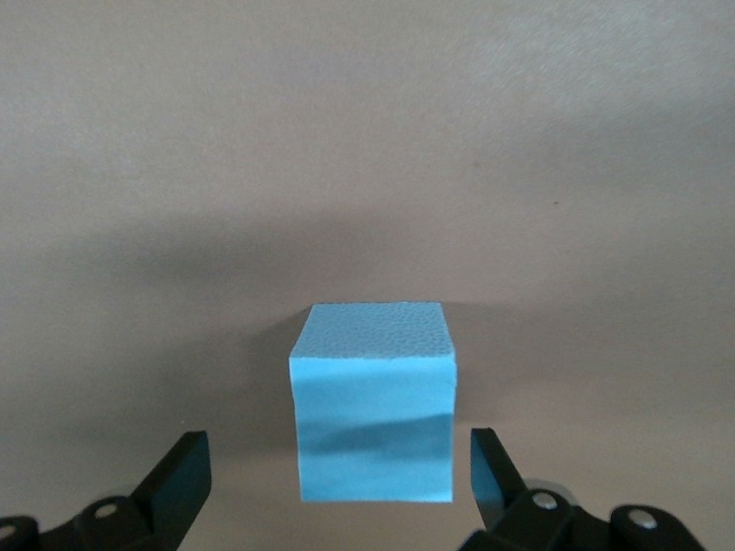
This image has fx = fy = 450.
Prompt: Which has the larger depth value, the surface at (538, 440) or the surface at (690, 109)?
Response: The surface at (538, 440).

Prompt: Give me the range from the camera to the surface at (57, 79).
Response: ~7 inches.

Prompt: At which pixel can you see the blue block, and how far away, in inches?
Response: (374, 403), 6 inches

